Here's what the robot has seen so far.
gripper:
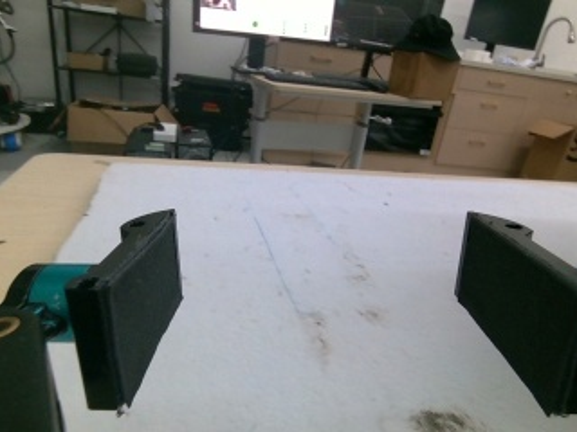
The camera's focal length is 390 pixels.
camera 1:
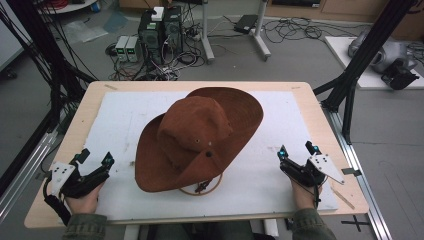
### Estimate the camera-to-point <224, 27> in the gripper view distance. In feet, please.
5.5

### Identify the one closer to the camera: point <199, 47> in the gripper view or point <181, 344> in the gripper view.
point <181, 344> in the gripper view

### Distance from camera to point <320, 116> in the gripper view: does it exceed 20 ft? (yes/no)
no

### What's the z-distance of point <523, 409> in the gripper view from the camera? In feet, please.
0.6

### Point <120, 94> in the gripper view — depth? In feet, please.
10.1

